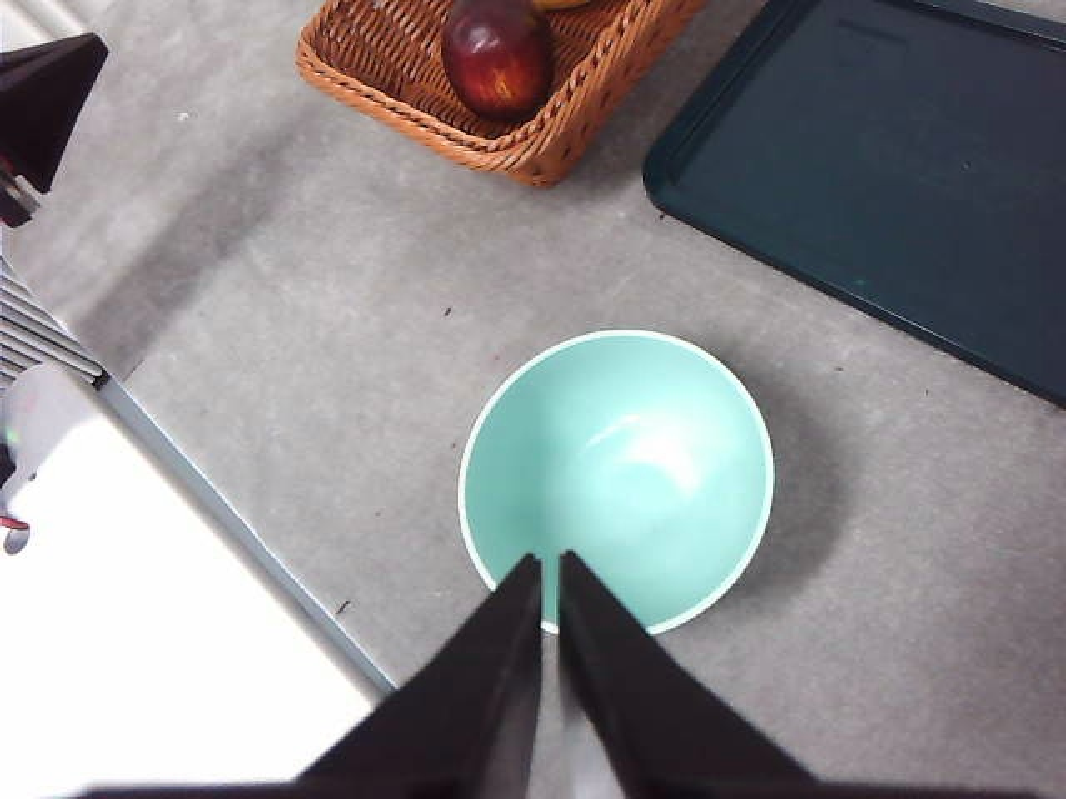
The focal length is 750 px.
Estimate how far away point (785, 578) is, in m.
0.299
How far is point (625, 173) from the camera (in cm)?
39.9
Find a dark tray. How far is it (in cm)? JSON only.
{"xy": [871, 145], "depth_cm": 35.4}
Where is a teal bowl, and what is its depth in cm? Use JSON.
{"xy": [620, 450], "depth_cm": 34.2}
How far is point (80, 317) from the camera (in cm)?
50.1
